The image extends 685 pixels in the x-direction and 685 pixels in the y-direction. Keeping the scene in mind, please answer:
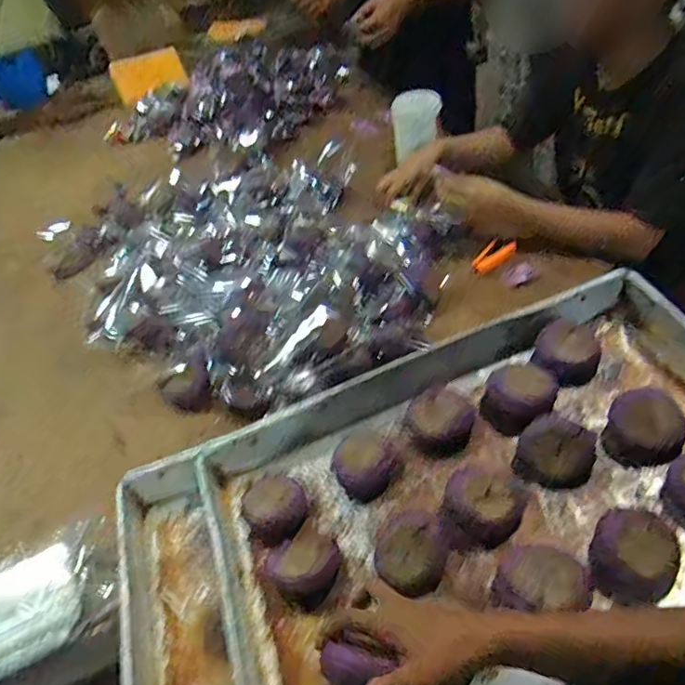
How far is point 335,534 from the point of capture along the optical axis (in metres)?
0.622

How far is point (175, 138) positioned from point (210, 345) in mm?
920

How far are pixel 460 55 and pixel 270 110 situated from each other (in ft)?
1.945

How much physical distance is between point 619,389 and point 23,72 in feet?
6.249

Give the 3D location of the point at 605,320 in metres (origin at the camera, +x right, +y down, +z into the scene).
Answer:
(0.367, -0.030, 0.743)

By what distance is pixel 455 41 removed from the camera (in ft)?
5.372

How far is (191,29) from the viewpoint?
1.978 metres

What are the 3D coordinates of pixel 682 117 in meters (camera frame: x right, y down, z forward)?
(0.635, -0.413, 1.029)

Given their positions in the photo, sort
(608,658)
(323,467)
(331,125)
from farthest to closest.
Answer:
(331,125) → (323,467) → (608,658)

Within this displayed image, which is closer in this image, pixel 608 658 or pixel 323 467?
pixel 608 658

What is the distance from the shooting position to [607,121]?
3.602ft

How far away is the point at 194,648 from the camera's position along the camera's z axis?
0.574m

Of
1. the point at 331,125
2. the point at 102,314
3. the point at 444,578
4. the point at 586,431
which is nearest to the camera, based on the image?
the point at 444,578

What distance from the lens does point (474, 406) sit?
687 mm

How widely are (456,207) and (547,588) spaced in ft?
2.520

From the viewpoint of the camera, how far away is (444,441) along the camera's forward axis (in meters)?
0.667

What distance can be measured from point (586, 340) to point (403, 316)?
0.304m

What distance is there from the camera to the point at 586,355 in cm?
69.2

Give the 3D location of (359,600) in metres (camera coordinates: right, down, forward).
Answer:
(0.015, 0.228, 0.458)

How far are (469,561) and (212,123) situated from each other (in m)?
1.355

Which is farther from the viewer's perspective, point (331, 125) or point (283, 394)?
point (331, 125)

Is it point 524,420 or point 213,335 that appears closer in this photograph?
point 524,420

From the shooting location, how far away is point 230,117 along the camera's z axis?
1.527 metres
